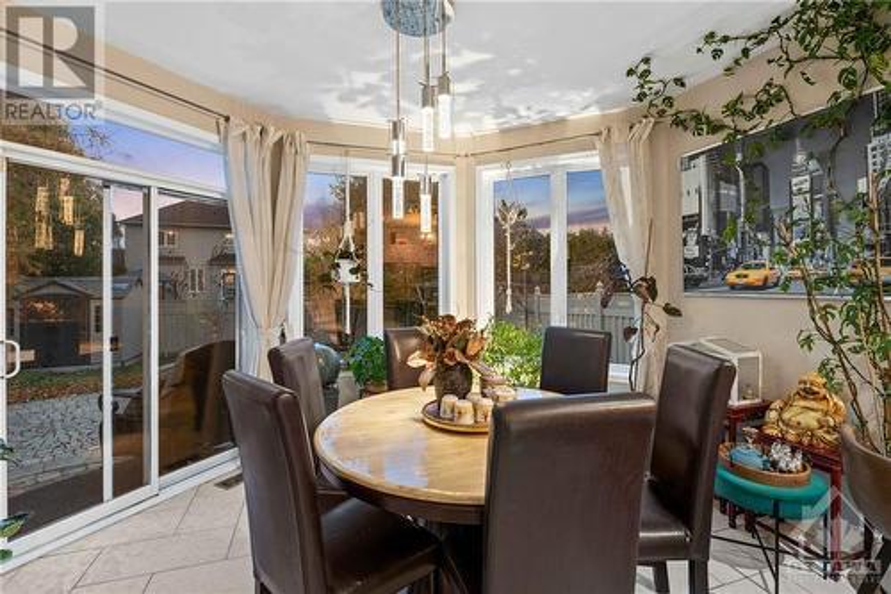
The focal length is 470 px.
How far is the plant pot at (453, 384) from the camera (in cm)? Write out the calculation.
Opposite edges: (433, 381), (472, 381)
Actual size ≈ 17.0 cm
Apparent size = 472 - 433 = 39 px
Depth = focal length * actual size / apparent size = 470 * 17.0 / 39 = 204.9 cm
